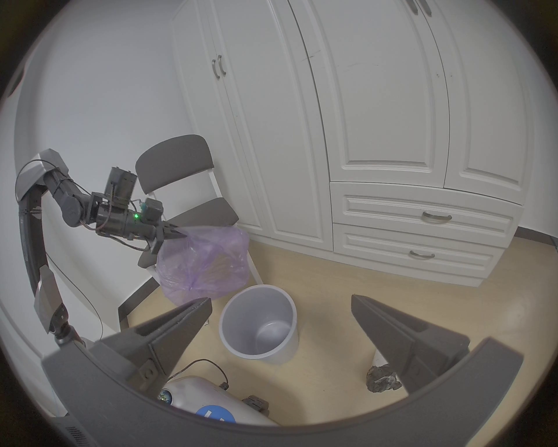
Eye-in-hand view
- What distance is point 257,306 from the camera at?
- 500 millimetres.
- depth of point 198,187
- 1077 millimetres.
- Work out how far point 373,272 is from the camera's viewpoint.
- 642 millimetres.
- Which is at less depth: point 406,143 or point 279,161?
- Point 406,143.
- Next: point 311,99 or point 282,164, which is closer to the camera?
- Point 311,99.
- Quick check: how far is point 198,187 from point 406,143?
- 1258 millimetres.
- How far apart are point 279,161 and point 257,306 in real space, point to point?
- 577 millimetres.
